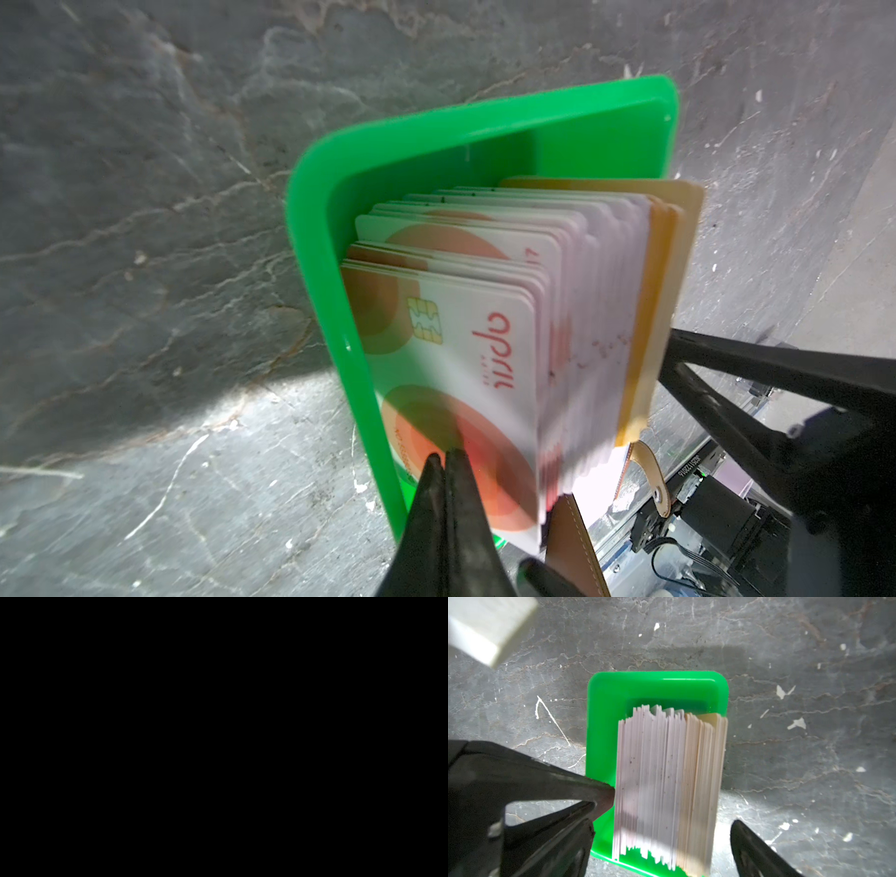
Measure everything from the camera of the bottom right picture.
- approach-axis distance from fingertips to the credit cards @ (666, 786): 0.3 inches
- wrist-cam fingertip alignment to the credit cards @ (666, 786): right by 0.1 inches and up by 0.9 inches
